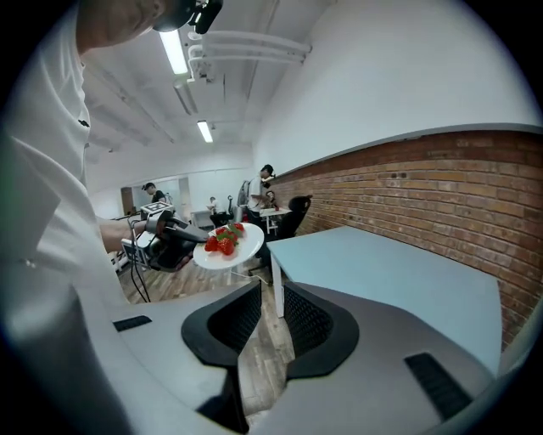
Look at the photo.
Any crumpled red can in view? nope
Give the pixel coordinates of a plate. 243,243
